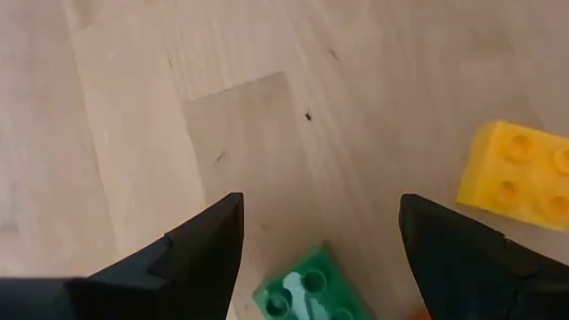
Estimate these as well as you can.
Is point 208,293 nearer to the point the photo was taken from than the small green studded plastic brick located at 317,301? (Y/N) Y
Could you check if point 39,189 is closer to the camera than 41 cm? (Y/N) Y
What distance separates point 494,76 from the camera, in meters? 0.135
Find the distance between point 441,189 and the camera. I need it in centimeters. 13.6
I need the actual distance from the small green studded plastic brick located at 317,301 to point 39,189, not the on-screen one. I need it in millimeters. 139
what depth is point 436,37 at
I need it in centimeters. 13.9
